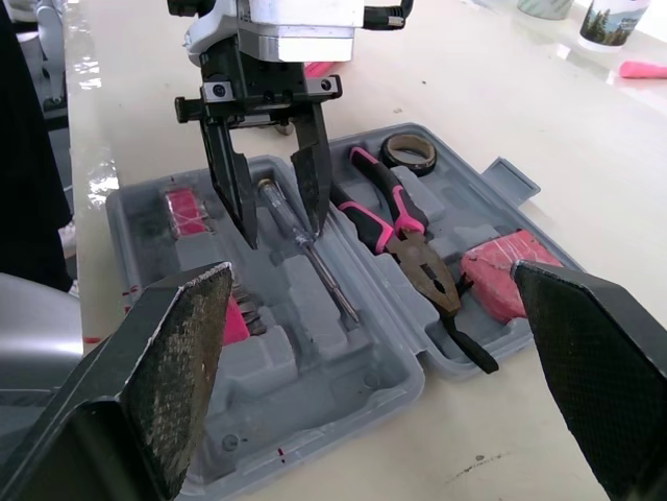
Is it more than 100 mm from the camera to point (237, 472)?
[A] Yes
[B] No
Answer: A
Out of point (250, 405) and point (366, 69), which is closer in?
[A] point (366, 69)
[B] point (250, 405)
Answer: B
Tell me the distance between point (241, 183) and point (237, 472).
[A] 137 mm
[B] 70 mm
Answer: A
